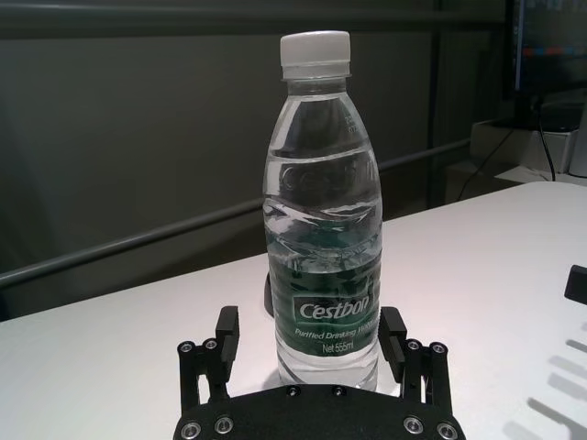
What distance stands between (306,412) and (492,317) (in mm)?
256

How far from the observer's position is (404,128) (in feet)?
3.325

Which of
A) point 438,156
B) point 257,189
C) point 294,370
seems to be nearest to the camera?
point 294,370

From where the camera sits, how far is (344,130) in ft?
0.519

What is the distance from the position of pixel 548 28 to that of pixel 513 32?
0.100 meters

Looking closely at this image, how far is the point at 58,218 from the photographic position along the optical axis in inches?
25.80

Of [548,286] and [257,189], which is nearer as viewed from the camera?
[548,286]

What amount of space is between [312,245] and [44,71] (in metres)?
0.637

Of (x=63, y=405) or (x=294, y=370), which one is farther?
(x=63, y=405)

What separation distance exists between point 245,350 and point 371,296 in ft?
0.468

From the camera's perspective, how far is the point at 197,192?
784mm

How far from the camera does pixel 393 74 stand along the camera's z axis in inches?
36.64

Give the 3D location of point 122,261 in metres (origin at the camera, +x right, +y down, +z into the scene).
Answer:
(-0.347, 0.087, 0.739)

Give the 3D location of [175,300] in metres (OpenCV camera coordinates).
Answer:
(-0.113, 0.080, 0.354)

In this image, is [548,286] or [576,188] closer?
[548,286]

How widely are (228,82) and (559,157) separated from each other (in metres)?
0.739

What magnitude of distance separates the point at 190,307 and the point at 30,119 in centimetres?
48.6

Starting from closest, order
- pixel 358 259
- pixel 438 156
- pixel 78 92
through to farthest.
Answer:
1. pixel 358 259
2. pixel 78 92
3. pixel 438 156

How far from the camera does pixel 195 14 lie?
0.553 m

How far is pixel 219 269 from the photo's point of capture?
40.2 cm

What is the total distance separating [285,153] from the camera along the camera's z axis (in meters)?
0.164

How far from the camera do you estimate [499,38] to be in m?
1.044

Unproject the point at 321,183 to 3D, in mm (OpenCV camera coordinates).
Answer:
(14, -16, 159)
